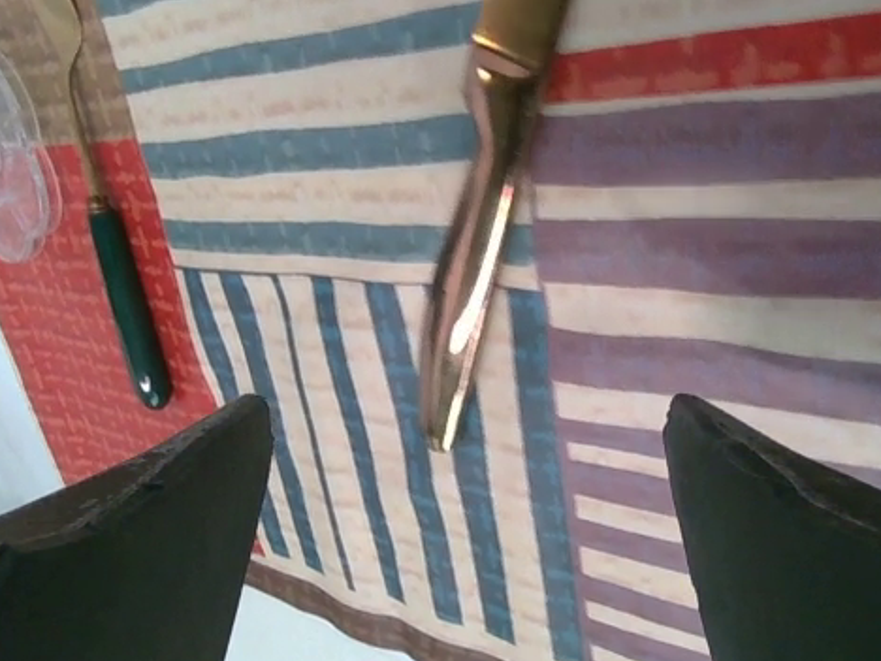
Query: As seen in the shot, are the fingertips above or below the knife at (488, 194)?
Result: below
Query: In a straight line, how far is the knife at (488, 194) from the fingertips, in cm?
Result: 5.5
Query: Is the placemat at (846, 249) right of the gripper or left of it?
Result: right
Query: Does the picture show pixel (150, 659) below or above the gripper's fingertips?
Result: below
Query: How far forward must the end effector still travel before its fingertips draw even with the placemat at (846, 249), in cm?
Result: 1.7
